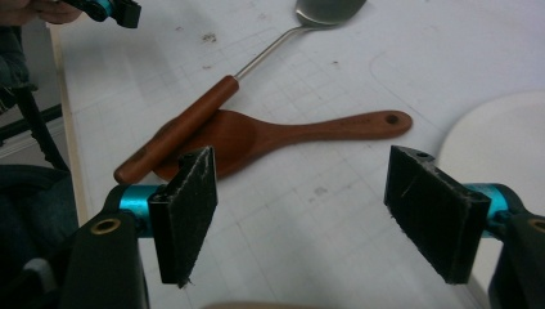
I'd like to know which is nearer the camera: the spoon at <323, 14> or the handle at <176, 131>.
The handle
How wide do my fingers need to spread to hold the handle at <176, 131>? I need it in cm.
1.7 centimetres
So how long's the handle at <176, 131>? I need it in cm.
12.3 centimetres
